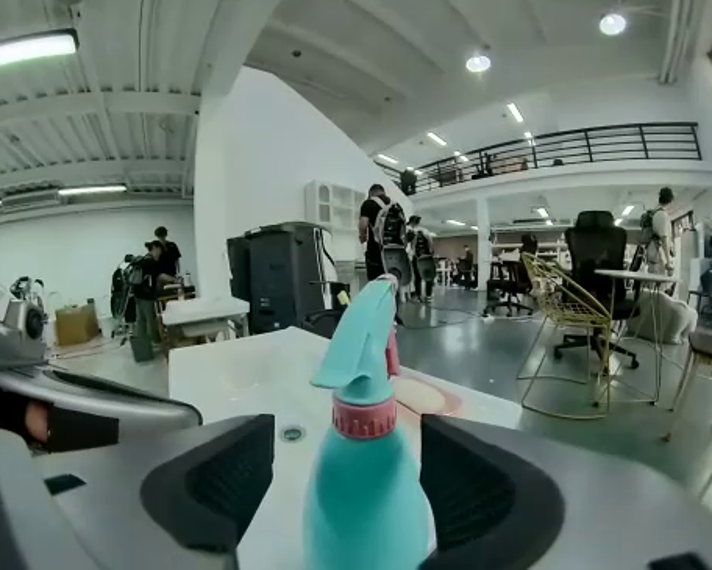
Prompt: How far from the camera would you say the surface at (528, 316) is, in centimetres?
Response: I'd say 270.5 centimetres.

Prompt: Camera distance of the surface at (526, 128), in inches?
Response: That's 159.3 inches.

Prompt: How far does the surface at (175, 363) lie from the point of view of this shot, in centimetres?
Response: It's 46.7 centimetres away.

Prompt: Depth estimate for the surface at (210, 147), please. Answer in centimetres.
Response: About 163.0 centimetres from the camera.

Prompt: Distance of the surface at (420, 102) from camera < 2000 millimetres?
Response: no

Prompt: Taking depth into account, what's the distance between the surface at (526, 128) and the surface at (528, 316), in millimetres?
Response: Somewhere around 4307 millimetres.

